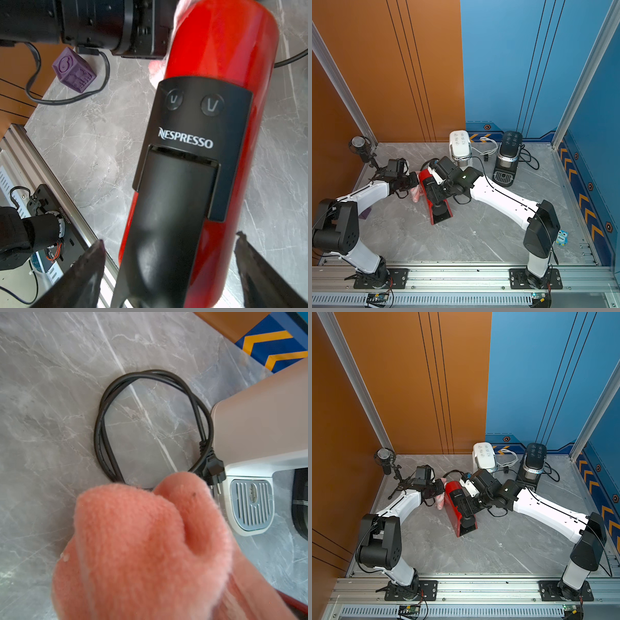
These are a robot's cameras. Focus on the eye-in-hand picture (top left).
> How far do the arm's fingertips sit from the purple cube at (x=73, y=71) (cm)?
39.7 cm
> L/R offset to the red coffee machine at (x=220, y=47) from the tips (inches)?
right by 1.1 in
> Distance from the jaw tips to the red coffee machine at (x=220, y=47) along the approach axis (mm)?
56 mm
